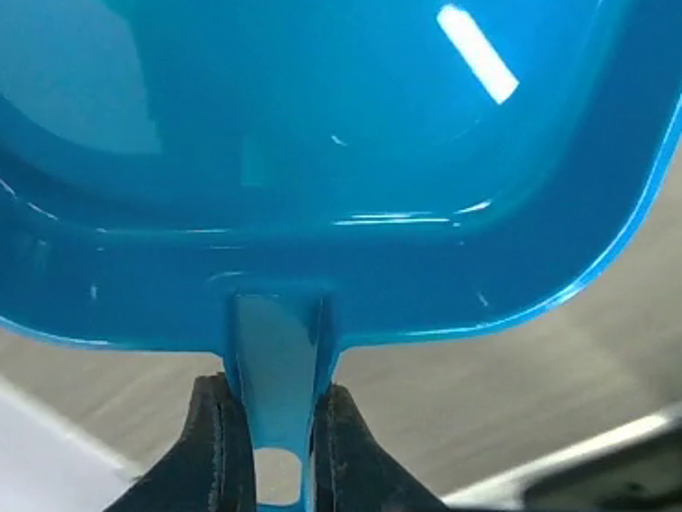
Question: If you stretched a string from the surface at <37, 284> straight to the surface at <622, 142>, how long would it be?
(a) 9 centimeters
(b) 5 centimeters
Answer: (a)

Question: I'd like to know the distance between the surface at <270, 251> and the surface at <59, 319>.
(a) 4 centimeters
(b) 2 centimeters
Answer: (a)

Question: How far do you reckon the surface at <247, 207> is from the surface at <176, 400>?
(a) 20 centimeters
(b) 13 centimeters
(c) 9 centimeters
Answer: (a)

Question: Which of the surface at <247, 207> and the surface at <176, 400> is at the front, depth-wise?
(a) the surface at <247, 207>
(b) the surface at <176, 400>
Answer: (a)

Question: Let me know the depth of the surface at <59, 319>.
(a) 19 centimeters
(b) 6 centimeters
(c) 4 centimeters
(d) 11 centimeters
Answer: (d)

